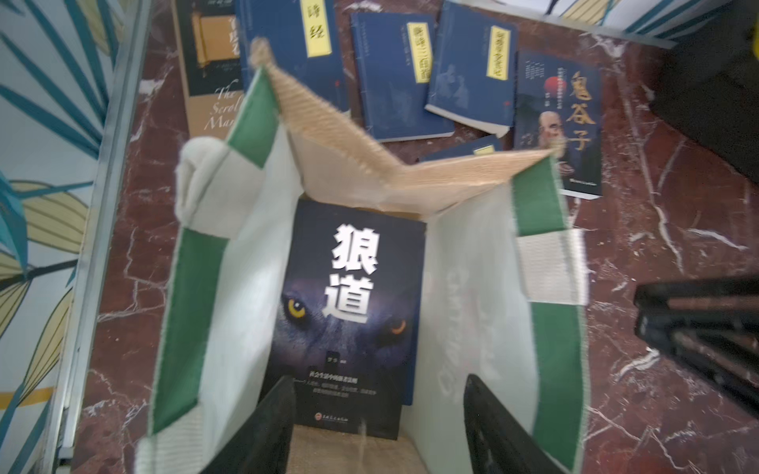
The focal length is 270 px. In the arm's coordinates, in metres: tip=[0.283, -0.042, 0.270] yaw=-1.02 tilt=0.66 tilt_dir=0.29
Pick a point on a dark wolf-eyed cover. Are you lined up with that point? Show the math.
Dark wolf-eyed cover: at (349, 295)
Going straight down, the gripper lands at: (342, 317)
Offset right in the picture ≈ 0.007 m
Offset up in the picture ≈ 0.021 m
Picture right, in the arm's axes = (cos(yaw), sin(yaw)) = (cos(-1.02), sin(-1.02)) = (0.523, -0.852)
Picture up, in the arm's axes = (-sin(yaw), cos(yaw)) = (0.852, 0.523)
Move = offset right * picture right + offset up * picture up = 0.007 * (0.523, -0.852) + 0.021 * (0.852, 0.523) = (0.022, 0.005) m
Target = tip + move = (0.283, -0.042) + (0.022, 0.005) = (0.305, -0.037) m
Length of the move = sqrt(0.022^2 + 0.005^2) = 0.023 m
Lined up (within 0.02 m)? 0.023 >= 0.02, so no
